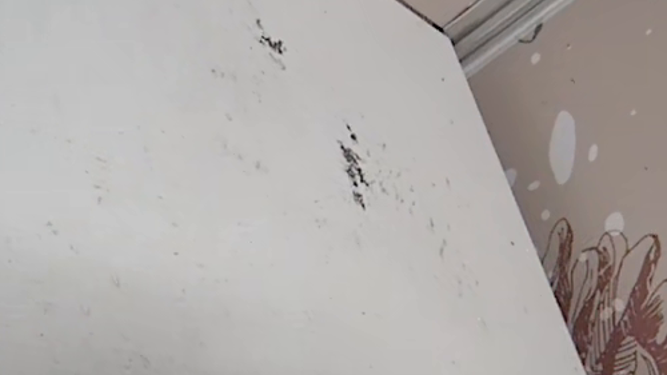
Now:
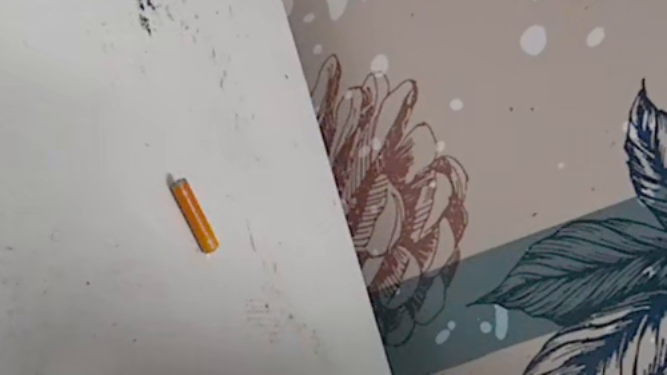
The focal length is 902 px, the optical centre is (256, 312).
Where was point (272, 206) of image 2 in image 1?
[504, 372]
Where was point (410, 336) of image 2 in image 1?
out of view
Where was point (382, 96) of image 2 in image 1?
[620, 255]
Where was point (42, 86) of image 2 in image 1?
[255, 260]
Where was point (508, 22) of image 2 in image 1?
out of view
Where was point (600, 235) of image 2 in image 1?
out of view
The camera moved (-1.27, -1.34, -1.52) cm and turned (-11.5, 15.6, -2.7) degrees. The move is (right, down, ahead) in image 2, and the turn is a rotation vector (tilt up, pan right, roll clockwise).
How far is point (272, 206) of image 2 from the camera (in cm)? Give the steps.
In image 1: (504, 372)
Lens distortion: small, but non-square pixels can throw off triangulation
Depth ≈ 66.0 cm
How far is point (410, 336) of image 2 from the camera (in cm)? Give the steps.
In image 1: out of view, so can't triangulate
Depth ≈ 85.2 cm
